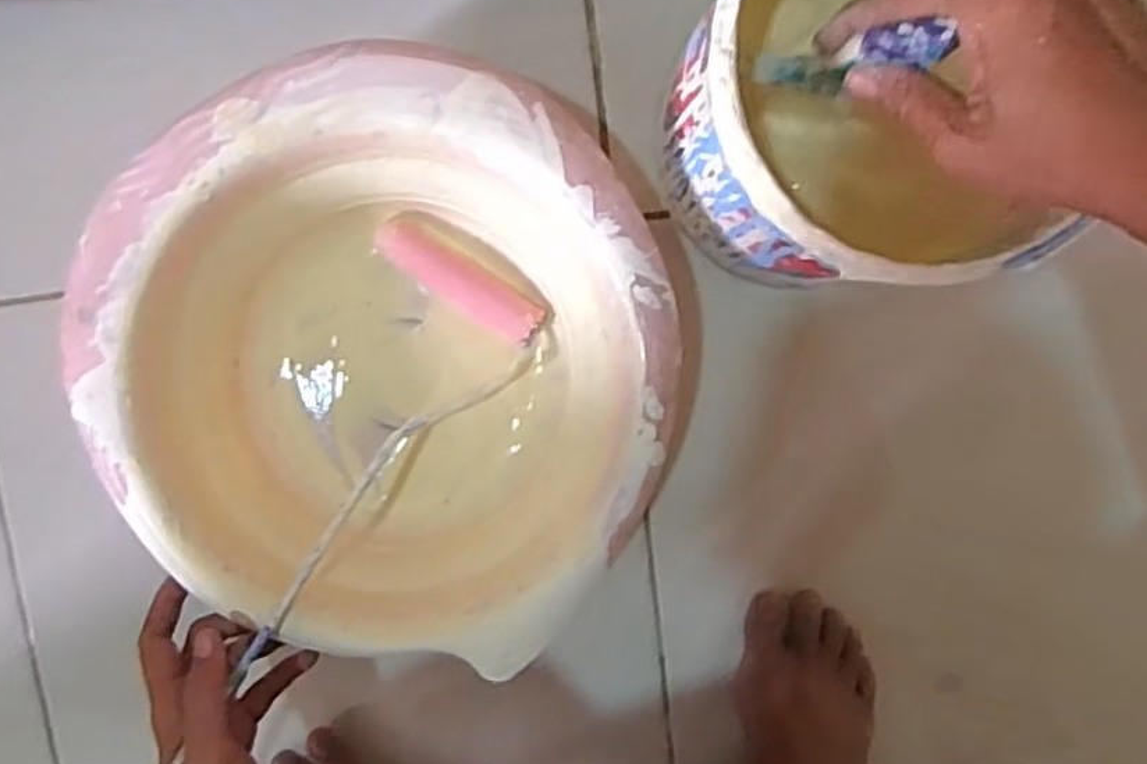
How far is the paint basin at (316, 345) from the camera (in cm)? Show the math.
Edges: (376, 39), (376, 656)
Real span ≈ 33.6 cm
Span in the image = 656 - 39 = 617 px
Focal length ≈ 900 px
Distance from the camera = focal length * real span / span in the image = 900 * 33.6 / 617 = 49.0 cm
